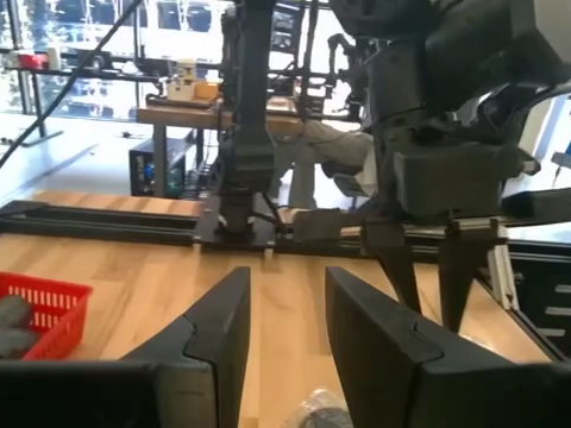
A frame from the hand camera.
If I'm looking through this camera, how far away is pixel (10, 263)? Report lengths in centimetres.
Looks like 49 centimetres.
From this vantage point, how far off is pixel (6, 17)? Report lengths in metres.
It's roughly 3.65 metres from the lens.
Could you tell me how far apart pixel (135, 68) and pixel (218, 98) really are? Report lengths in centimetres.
Best guess: 212 centimetres.
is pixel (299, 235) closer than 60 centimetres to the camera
Yes
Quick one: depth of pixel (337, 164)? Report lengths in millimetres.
That's 2169 millimetres.
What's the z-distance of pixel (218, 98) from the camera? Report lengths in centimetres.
The camera is 200 centimetres from pixel (218, 98).
